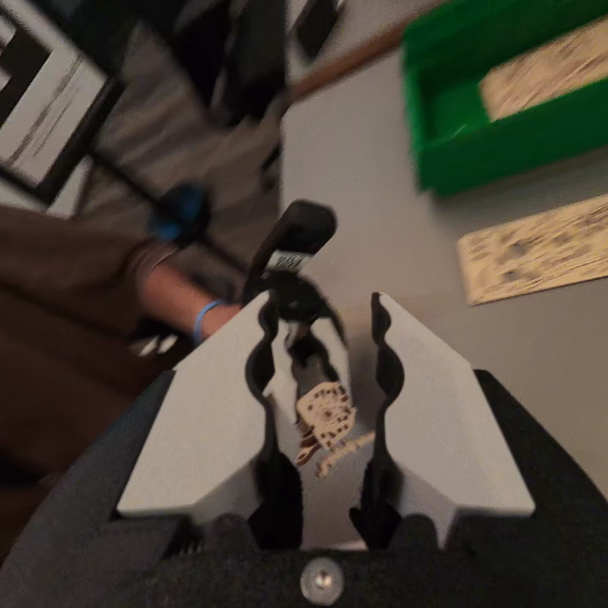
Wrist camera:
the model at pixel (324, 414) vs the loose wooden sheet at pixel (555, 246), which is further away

The loose wooden sheet

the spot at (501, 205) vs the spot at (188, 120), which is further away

The spot at (188, 120)

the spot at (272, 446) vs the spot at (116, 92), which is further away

The spot at (116, 92)

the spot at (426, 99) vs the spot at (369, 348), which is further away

The spot at (426, 99)

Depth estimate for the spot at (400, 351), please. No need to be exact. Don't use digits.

Four inches

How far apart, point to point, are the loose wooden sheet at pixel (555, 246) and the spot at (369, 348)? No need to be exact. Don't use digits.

Nine inches

